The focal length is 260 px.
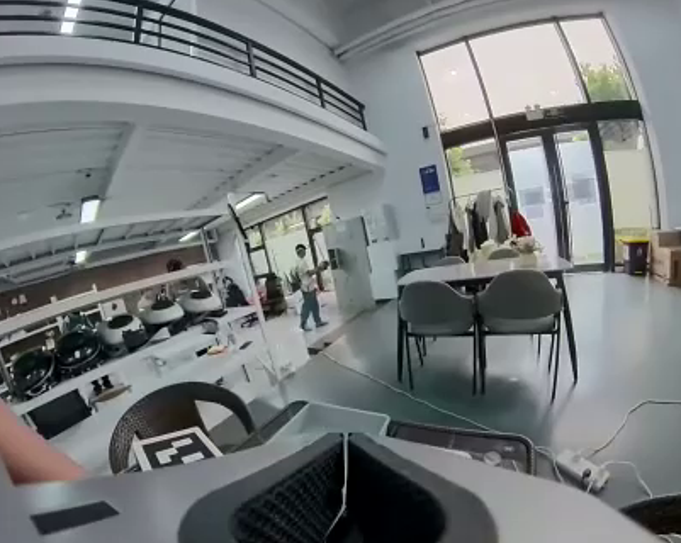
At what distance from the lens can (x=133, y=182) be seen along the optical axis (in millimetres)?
2982

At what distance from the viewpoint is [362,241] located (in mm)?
4800

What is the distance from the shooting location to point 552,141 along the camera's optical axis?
3.338 m

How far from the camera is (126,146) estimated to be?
74.28 inches

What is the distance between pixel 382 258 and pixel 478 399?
343.7 cm

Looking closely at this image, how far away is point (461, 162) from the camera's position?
4171 mm

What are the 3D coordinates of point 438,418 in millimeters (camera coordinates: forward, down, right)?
(1276, 838, 576)

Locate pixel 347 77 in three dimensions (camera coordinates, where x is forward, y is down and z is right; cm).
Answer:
(474.5, -398.9, 12.1)

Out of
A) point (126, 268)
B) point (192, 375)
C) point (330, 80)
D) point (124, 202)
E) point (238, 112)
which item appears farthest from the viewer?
point (126, 268)

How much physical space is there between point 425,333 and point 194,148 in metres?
3.304

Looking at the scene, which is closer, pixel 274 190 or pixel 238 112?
pixel 238 112

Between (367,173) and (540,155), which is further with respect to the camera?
(367,173)

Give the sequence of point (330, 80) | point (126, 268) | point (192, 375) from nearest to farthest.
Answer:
point (192, 375) < point (330, 80) < point (126, 268)

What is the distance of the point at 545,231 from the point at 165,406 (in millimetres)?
5131

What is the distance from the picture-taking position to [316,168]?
4988 millimetres

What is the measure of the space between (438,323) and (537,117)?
4.358 meters

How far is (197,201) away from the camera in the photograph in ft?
15.664

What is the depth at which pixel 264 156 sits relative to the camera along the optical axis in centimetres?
371.0

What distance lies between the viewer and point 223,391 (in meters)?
0.939

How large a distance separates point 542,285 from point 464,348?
1189 mm

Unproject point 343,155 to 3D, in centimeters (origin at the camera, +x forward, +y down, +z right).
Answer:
(364.9, -169.2, 4.5)

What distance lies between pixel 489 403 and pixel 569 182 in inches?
162.67
